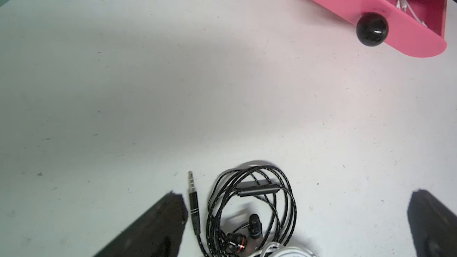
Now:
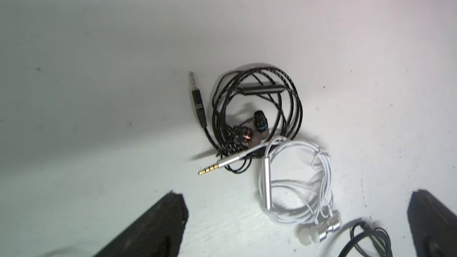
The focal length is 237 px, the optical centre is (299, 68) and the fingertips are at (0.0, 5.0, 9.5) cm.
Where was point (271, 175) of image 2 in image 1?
out of view
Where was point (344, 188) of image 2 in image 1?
out of view
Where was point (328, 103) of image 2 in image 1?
[322, 201]
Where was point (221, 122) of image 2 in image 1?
[216, 228]
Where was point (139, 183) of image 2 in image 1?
out of view
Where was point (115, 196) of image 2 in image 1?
out of view
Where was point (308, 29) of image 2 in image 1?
[304, 125]
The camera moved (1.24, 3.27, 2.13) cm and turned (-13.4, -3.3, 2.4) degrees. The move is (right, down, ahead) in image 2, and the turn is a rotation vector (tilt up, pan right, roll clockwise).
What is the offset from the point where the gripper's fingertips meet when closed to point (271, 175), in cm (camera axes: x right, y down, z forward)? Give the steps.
Match in image 1: out of view, so can't triangulate
Depth ≈ 20.6 cm
Right of the camera ≈ -2.4 cm
Down from the camera ≈ 8.7 cm
From the fingertips = (right, down, depth) - fingertips = (-2.4, 8.7, 20.6) - (0.0, 5.0, 9.5) = (-2.4, 3.7, 11.1) cm
Between the fingers? no
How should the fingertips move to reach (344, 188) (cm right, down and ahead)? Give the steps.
Match in image 1: out of view, so can't triangulate
Depth ≈ 23.3 cm
Right of the camera ≈ 4.4 cm
Down from the camera ≈ 11.1 cm
From the fingertips = (right, down, depth) - fingertips = (4.4, 11.1, 23.3) - (0.0, 5.0, 9.5) = (4.4, 6.1, 13.8) cm
Between the fingers? no
